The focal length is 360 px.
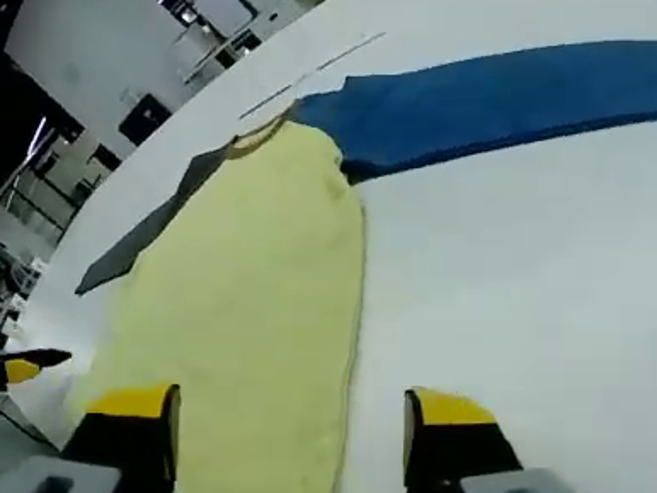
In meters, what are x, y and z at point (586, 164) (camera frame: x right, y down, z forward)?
(0.138, -0.040, 0.151)

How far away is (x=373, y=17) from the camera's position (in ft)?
1.66

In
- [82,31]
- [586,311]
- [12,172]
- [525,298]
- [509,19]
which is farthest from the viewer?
[12,172]

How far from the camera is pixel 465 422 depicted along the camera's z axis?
8.4 cm

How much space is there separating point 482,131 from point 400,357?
0.496ft

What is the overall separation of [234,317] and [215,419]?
79 millimetres

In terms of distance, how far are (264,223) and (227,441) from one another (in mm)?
183

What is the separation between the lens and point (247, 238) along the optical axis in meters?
0.31

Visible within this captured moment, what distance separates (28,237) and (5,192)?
0.86 metres

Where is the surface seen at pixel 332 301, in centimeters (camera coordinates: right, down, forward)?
(0.3, 3.2, 20.6)

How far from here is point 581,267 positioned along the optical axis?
0.421 ft

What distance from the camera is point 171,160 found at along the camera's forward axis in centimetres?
73.1

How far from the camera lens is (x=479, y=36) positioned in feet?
0.92

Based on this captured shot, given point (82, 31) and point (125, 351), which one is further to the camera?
point (82, 31)

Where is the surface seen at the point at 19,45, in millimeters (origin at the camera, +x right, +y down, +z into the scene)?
(-2830, -1860, 1991)

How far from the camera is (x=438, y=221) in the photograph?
0.641ft

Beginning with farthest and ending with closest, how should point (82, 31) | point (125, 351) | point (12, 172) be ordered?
point (12, 172), point (82, 31), point (125, 351)

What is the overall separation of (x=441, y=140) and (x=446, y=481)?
0.21m

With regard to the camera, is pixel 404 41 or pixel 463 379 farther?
pixel 404 41

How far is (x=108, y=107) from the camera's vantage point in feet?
8.30

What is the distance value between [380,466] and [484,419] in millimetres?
69

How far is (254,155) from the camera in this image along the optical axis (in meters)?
0.41
